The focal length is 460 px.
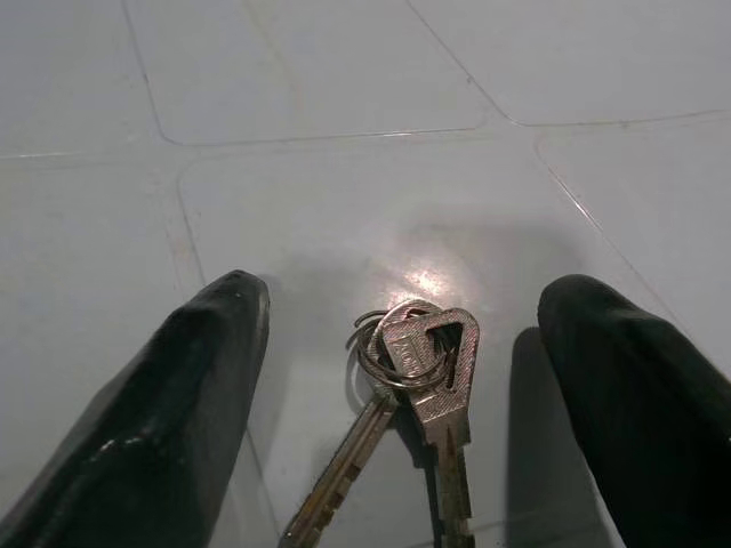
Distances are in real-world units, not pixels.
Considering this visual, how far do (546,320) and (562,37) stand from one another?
144 mm

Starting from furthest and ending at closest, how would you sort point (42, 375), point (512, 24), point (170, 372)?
point (512, 24) > point (42, 375) > point (170, 372)

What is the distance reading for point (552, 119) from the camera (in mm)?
160

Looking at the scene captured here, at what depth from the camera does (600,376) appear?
7.6 cm

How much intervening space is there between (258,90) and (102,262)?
72mm

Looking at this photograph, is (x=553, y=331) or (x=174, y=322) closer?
(x=174, y=322)

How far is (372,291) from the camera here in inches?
4.40

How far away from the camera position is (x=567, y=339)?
0.283 ft

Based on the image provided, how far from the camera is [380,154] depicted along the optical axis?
0.138 meters

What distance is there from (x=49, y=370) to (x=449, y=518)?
0.080 meters

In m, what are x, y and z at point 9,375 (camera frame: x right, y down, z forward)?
(-0.067, 0.020, 0.086)

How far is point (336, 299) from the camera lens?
0.358 ft

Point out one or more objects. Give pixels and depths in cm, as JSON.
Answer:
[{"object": "keys", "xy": [417, 355], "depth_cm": 9.6}]

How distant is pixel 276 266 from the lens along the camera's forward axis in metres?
0.111

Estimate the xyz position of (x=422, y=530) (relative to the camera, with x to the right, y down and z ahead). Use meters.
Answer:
(0.011, 0.049, 0.085)

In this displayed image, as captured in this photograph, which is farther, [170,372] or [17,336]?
[17,336]

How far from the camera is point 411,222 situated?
0.126 metres

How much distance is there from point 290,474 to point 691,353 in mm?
70
